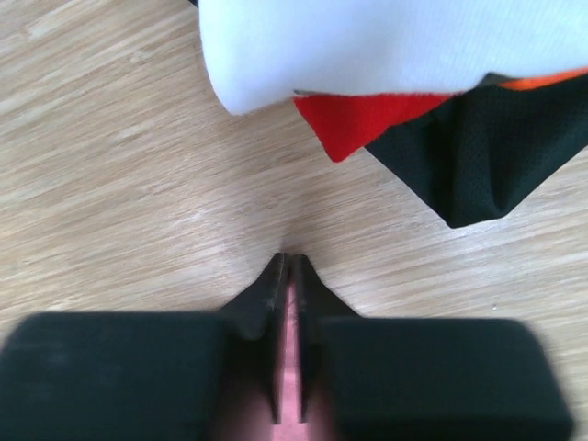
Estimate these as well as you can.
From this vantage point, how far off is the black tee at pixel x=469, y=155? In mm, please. Somewhere near 105 mm.
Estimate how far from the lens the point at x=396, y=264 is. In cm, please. It's about 15 cm away.
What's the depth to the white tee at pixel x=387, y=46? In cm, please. Somewhere near 6 cm.
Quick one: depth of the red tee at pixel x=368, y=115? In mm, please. Close to 88 mm.
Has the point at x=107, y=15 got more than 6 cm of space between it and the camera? Yes.
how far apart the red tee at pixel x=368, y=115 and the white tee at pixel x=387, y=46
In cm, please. Around 3 cm.
